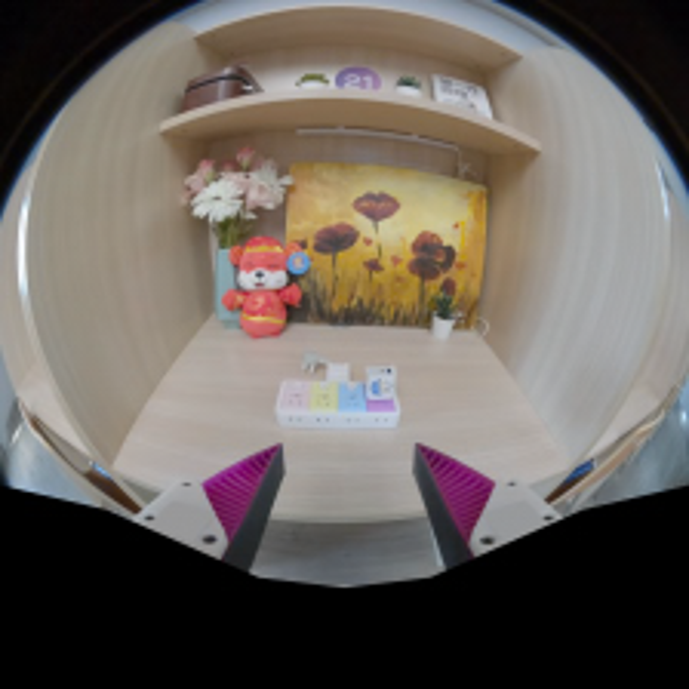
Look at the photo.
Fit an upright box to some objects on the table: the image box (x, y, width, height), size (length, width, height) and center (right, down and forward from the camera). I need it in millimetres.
white power adapter: [366, 366, 31, 34]; [41, 25, 85]; [51, 77, 405] mm

